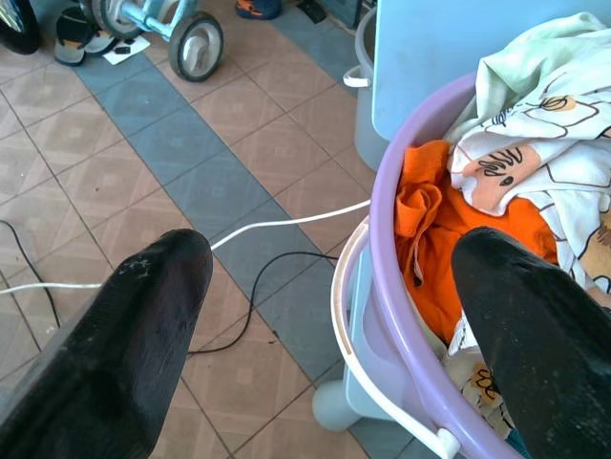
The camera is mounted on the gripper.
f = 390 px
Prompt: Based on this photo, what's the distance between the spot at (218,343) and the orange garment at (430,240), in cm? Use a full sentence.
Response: A string stretched from the spot at (218,343) to the orange garment at (430,240) would measure 64.3 centimeters.

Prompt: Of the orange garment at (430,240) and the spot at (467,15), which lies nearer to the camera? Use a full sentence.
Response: Comparing the orange garment at (430,240) with the spot at (467,15), the nearer to the camera is the orange garment at (430,240).

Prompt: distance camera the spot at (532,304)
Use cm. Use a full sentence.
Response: In this image, the depth of the spot at (532,304) is roughly 6.8 centimeters.

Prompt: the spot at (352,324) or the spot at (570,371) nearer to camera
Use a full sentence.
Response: Between the spot at (570,371) and the spot at (352,324), the nearer to the camera turns out to be the spot at (570,371).

